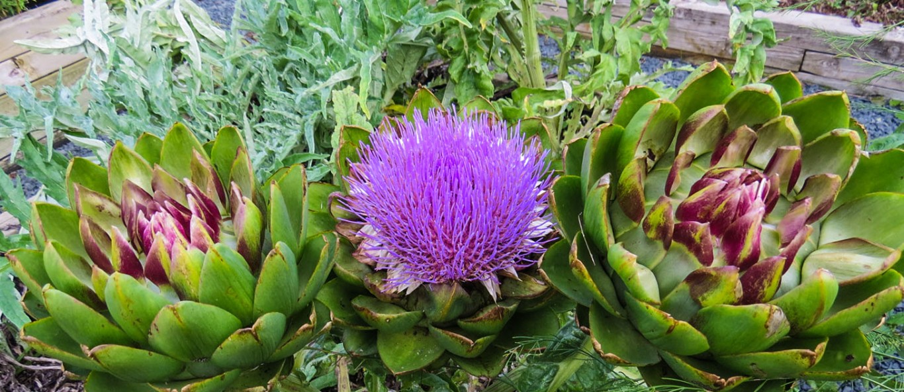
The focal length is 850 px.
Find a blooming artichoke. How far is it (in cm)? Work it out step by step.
Location: (439, 239)
Endpoints: (437, 100), (437, 364)
Size in the image = 364 − 100 = 264 px
Actual size ≈ 16.0 cm
Depth = focal length × actual size / size in the image = 850 × 16.0 / 264 = 51.5 cm
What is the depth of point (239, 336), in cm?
46.5
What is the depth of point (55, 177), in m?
0.708
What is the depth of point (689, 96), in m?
0.503
